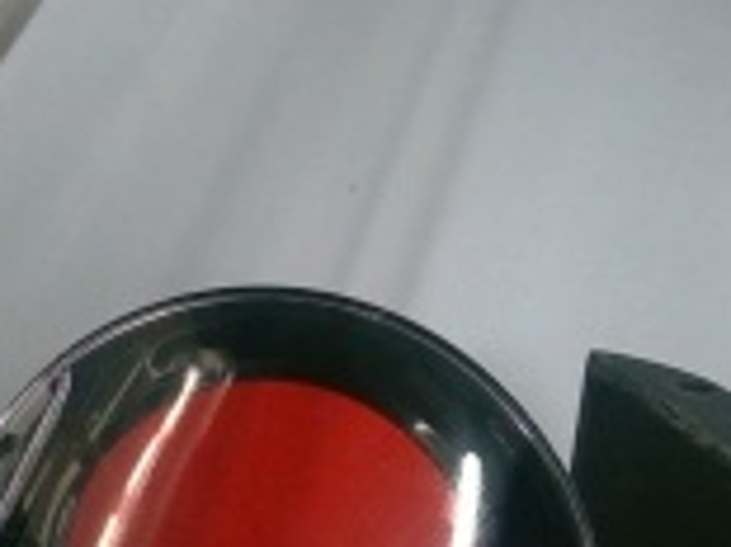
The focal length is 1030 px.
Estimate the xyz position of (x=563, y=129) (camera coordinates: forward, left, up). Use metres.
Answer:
(0.154, -0.027, 0.020)

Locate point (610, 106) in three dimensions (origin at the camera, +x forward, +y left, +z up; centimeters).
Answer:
(15.8, -3.4, 2.4)

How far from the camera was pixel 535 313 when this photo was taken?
135mm

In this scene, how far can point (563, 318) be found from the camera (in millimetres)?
135

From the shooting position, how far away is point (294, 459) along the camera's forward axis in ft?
0.295

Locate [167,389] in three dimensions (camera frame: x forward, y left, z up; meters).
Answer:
(0.091, 0.018, -0.010)

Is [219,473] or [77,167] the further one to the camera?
[77,167]

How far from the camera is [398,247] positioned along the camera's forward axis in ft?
0.451

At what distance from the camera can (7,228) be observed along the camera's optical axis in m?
0.129

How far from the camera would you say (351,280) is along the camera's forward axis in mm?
133

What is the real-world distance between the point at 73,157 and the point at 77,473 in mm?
63

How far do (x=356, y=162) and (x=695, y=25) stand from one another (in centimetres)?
6.1

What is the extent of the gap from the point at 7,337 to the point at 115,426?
0.038 metres

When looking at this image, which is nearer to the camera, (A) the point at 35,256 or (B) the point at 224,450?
(B) the point at 224,450

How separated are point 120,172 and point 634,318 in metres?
0.069

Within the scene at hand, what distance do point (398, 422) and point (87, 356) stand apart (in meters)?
0.029

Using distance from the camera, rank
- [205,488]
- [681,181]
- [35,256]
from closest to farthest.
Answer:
1. [205,488]
2. [35,256]
3. [681,181]

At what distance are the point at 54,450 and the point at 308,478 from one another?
0.074ft

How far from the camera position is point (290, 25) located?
0.520 feet

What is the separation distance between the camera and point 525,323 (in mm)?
134

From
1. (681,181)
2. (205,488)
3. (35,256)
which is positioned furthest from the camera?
(681,181)

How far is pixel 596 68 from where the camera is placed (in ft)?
0.532
